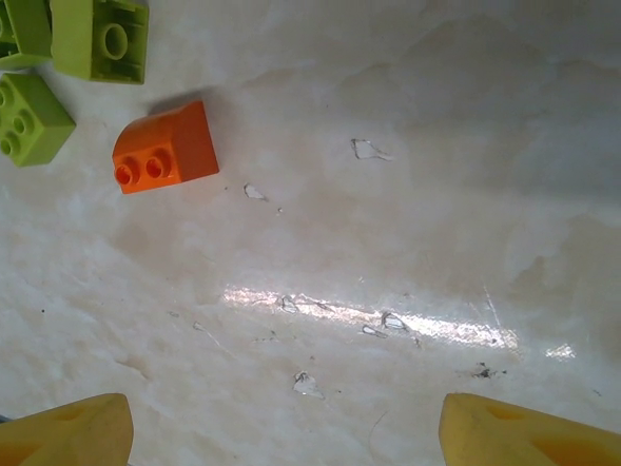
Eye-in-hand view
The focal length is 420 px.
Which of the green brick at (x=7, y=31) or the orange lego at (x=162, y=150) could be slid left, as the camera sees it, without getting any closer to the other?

the green brick

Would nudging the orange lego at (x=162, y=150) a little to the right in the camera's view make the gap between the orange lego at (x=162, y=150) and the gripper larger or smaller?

smaller

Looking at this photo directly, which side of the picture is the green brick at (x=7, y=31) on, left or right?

left

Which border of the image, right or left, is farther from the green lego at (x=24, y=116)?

right

